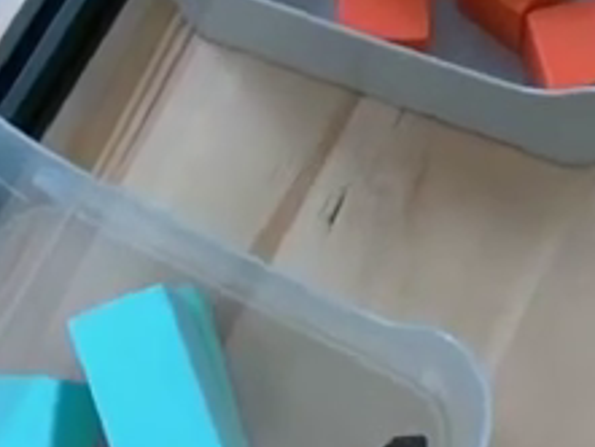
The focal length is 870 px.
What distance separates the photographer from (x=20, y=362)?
12.53 inches

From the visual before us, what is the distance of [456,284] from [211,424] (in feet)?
0.32

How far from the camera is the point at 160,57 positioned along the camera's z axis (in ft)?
1.13

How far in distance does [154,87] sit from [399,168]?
0.09 m

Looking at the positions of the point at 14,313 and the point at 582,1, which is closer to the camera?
the point at 582,1

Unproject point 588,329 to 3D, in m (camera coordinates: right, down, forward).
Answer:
(0.099, 0.036, 0.285)

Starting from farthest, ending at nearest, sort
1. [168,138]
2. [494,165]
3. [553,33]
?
1. [168,138]
2. [494,165]
3. [553,33]

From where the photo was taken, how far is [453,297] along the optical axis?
0.30m

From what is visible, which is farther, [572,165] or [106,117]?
[106,117]

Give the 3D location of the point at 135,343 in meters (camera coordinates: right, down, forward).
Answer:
(-0.045, 0.035, 0.263)

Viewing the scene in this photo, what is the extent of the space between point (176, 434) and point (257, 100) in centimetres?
13.1

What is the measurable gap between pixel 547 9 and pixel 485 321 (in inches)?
4.18

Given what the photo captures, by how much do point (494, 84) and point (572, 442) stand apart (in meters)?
0.12

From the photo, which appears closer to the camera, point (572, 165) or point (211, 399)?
point (211, 399)

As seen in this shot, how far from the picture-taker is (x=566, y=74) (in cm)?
28.1

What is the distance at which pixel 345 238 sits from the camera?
31.0cm

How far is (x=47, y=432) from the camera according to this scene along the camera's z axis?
0.902 ft

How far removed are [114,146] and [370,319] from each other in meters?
0.12

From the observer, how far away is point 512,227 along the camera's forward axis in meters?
0.30

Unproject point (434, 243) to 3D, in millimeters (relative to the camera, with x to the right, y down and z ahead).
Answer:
(48, 7, 304)

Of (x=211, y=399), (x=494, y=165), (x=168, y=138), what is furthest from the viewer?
(x=168, y=138)

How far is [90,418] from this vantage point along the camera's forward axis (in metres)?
0.29

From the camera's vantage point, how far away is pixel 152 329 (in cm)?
26.3
